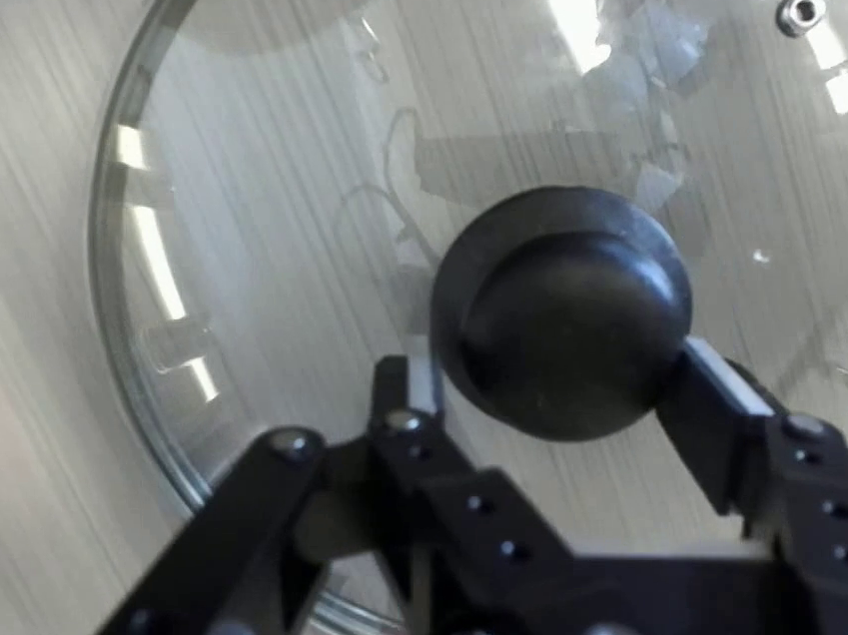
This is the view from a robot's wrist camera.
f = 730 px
Tell me how wide the dark round knob is. Tell me briefly. The width of the dark round knob is 5.5 centimetres.
Work out how far the dark round knob is from the camera's viewpoint. Use a full sentence. The dark round knob has a depth from the camera of 15.2 centimetres.
How far would I have to move to get from the dark round knob near column 561, row 300 to the lid near column 784, row 83 in a straight line? Use a full sentence. The dark round knob near column 561, row 300 and the lid near column 784, row 83 are 9.0 centimetres apart.
Find the depth of the lid. Use a full sentence. From the viewpoint of this photo, the lid is 18.6 centimetres away.
